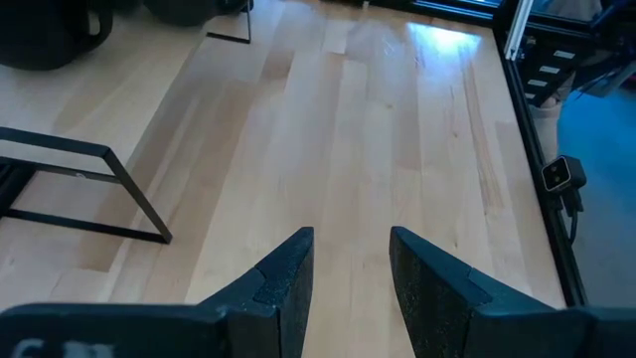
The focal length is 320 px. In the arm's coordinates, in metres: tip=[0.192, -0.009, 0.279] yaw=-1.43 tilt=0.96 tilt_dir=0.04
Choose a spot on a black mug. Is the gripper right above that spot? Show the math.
Black mug: at (45, 35)
Going straight down, the gripper lands at: (294, 350)
Gap right in the image ≈ -0.244 m
Gap up in the image ≈ 0.220 m
Image right, in the arm's axes = (cos(yaw), sin(yaw)) = (cos(-1.43), sin(-1.43)) = (0.140, -0.990)
Image up, in the arm's axes = (-sin(yaw), cos(yaw)) = (0.990, 0.140)
Move = gap right · image right + gap up · image up = -0.244 · (0.140, -0.990) + 0.220 · (0.990, 0.140) = (0.184, 0.272) m
New position = tip + move = (0.192, -0.009) + (0.184, 0.272) = (0.376, 0.263) m
Distance to move = √(0.184² + 0.272²) = 0.328 m
Lined up (within 0.02 m)? 0.328 ≥ 0.02, so no
